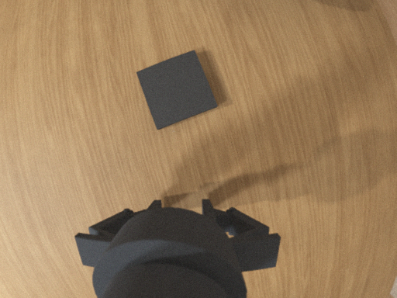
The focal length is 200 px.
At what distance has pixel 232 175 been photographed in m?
0.170

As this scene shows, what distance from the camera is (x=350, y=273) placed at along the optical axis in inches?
7.40

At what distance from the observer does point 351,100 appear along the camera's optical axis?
169 mm

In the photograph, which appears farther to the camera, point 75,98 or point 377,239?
point 377,239

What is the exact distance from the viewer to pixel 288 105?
0.167 m

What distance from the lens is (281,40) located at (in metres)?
0.163

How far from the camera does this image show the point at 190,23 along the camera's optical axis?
15.9 centimetres

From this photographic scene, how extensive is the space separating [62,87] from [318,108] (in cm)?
25.3

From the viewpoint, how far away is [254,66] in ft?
0.537

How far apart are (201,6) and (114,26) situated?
0.087 m

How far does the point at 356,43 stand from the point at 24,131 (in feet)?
1.319

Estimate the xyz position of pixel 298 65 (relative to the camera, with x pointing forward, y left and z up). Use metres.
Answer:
(0.165, -0.098, 0.082)

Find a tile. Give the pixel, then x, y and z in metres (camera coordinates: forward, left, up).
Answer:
[176, 89], at (0.155, 0.018, 0.048)

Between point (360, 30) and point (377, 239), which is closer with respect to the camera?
point (360, 30)

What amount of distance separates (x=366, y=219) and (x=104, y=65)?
349mm

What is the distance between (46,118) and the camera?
0.524 ft

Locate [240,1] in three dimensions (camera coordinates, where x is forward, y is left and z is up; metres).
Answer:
(0.158, -0.042, 0.148)
